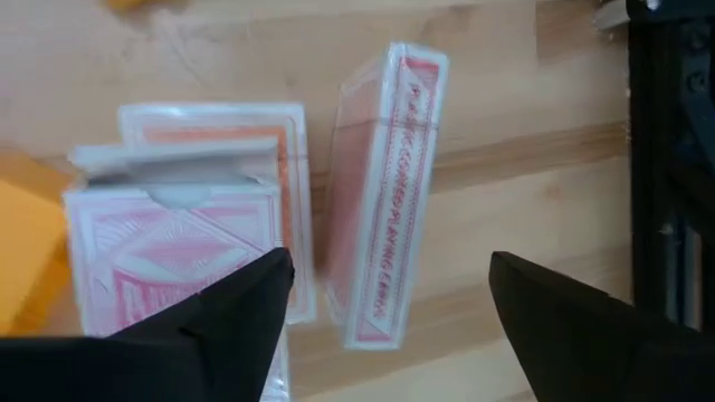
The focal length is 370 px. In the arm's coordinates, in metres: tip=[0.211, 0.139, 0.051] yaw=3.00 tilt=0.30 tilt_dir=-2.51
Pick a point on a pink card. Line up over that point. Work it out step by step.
Pink card: pixel (393, 91)
Going straight down, the gripper lands at: (391, 262)
Gap right in the image ~ 0.000 m
Gap up in the image ~ 0.050 m
Image right, in the arm's axes = (cos(yaw), sin(yaw)) = (cos(3.00), sin(3.00)) = (-0.990, 0.141)
Image up, in the arm's axes = (-sin(yaw), cos(yaw)) = (-0.141, -0.990)
Move = gap right * image right + gap up * image up = 0.000 * (-0.990, 0.141) + 0.050 * (-0.141, -0.990) = (-0.007, -0.050) m
Target = tip + move = (0.211, 0.139) + (-0.007, -0.050) = (0.204, 0.089) m
Length of the move = sqrt((-0.007)**2 + (-0.050)**2) = 0.050 m
Lined up before moving (within 0.02 m)? 0.050 >= 0.02, so no
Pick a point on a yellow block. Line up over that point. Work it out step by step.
Yellow block: pixel (34, 255)
Going straight down, the gripper lands at: (391, 262)
Gap right in the image ~ -0.113 m
Gap up in the image ~ -0.001 m
Image right, in the arm's axes = (cos(yaw), sin(yaw)) = (cos(3.00), sin(3.00)) = (-0.990, 0.141)
Image up, in the arm's axes = (-sin(yaw), cos(yaw)) = (-0.141, -0.990)
Move = gap right * image right + gap up * image up = -0.113 * (-0.990, 0.141) + (-0.001) * (-0.141, -0.990) = (0.112, -0.015) m
Target = tip + move = (0.211, 0.139) + (0.112, -0.015) = (0.323, 0.124) m
Length of the move = sqrt(0.112**2 + (-0.015)**2) = 0.113 m
Lined up before moving (within 0.02 m)? 0.113 >= 0.02, so no
